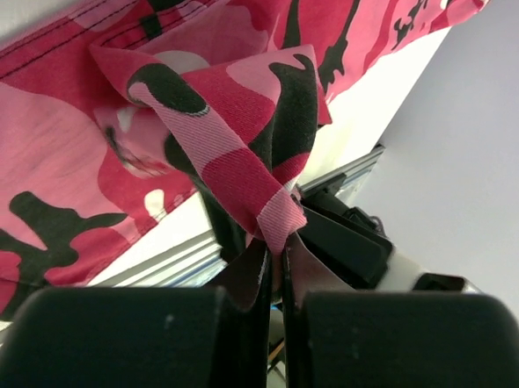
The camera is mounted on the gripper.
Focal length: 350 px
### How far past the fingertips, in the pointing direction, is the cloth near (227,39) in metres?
Approx. 0.123 m

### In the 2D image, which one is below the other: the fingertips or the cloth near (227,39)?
The fingertips

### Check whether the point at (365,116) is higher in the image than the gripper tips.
Yes

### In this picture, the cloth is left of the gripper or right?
Left

